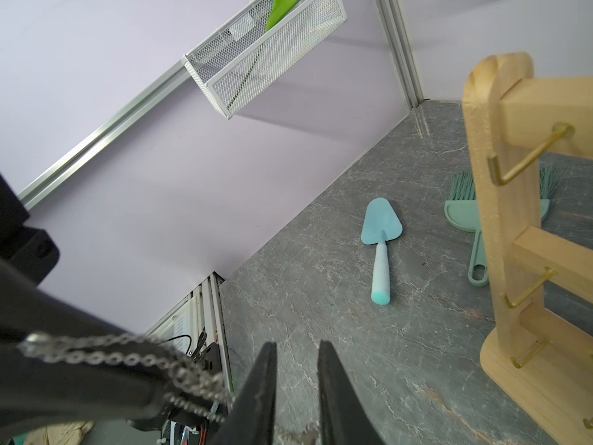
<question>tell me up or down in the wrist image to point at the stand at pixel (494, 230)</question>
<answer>For the fingers to point right at the stand at pixel (494, 230), the wrist-cam view says move up.</answer>
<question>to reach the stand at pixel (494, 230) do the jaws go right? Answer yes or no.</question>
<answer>yes</answer>
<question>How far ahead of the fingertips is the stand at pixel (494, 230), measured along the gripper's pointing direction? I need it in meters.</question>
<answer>The gripper's remaining advance to be level with the stand at pixel (494, 230) is 0.063 m.</answer>
